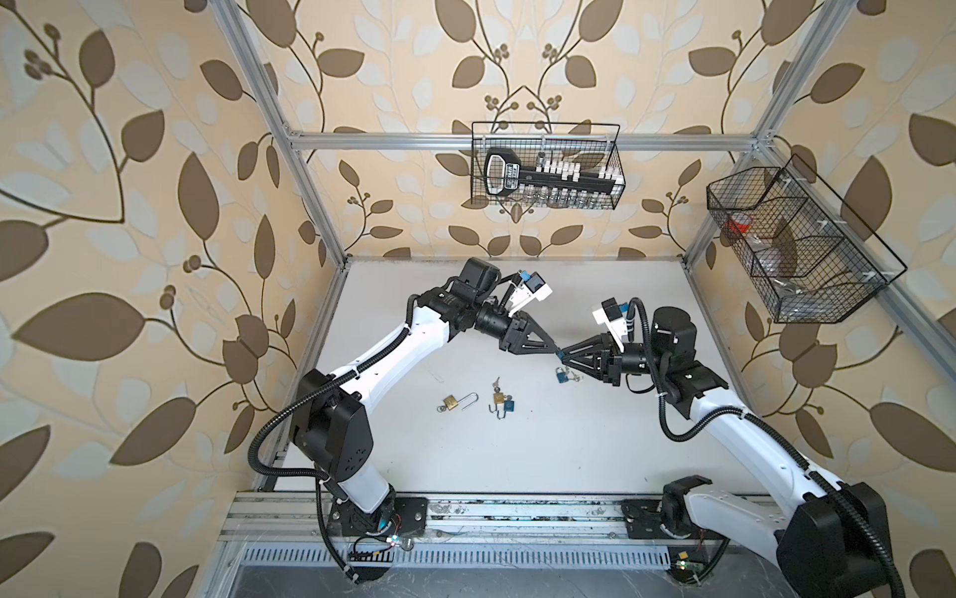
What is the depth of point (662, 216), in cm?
113.5
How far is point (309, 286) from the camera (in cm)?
107.2
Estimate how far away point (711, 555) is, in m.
0.709
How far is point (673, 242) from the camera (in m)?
1.218
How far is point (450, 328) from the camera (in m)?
0.578
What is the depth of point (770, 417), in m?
0.912
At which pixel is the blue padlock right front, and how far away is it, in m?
(561, 377), 0.953 m
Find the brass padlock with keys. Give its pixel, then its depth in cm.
(498, 397), 91.7 cm
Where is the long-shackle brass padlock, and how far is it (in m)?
(450, 402), 0.910 m
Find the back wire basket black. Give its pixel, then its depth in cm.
(592, 145), 92.5 cm
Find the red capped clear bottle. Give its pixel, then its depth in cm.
(739, 223), 89.1 cm
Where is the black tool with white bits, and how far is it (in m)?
(505, 175), 0.863 m
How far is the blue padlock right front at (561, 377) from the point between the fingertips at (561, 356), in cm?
27.3
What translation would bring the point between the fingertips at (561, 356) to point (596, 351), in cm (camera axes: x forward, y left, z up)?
-4.5, -5.3, 1.5
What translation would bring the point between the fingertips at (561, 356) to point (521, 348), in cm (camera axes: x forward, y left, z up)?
-4.1, 8.1, 2.1
